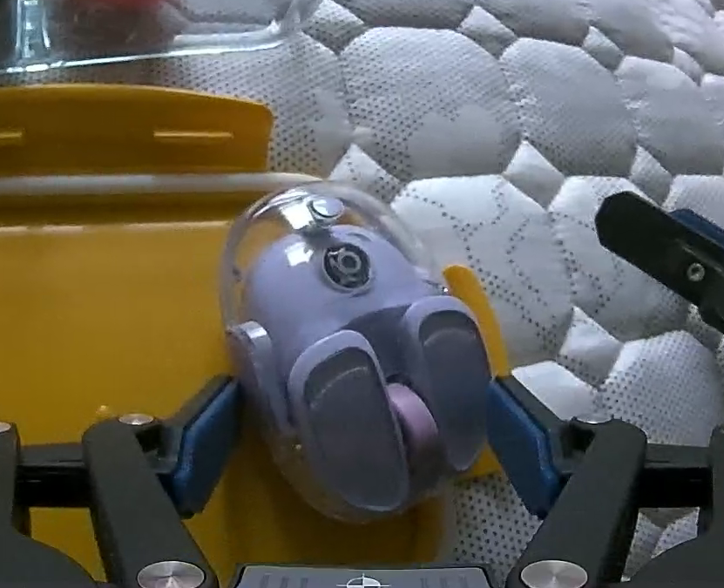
[INFO] point (424, 440) distance from viewpoint: 154 mm
[INFO] 3D dist point (11, 185) to point (565, 518): 161 mm
[INFO] less depth (point (11, 185) vs point (437, 152)): point (11, 185)
[INFO] point (489, 263) depth: 218 mm
